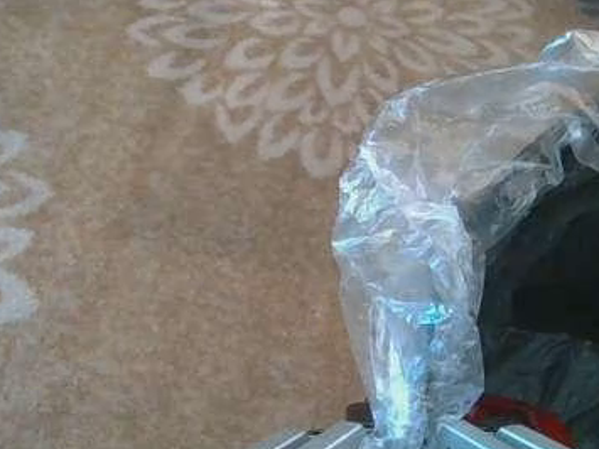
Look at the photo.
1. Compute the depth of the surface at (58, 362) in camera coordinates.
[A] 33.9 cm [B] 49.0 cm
[B] 49.0 cm
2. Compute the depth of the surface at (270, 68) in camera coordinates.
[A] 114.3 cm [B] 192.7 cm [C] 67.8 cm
[C] 67.8 cm
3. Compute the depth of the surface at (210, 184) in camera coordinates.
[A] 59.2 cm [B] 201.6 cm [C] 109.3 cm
[A] 59.2 cm
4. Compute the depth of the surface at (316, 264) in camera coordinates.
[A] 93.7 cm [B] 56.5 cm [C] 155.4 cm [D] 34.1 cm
[B] 56.5 cm
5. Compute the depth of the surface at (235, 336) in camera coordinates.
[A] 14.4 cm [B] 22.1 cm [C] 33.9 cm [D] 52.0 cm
[D] 52.0 cm
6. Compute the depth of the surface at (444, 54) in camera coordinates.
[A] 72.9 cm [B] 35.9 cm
[A] 72.9 cm
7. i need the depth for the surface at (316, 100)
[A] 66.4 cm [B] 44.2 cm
[A] 66.4 cm
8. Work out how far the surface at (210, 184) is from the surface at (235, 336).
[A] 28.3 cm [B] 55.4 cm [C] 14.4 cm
[C] 14.4 cm
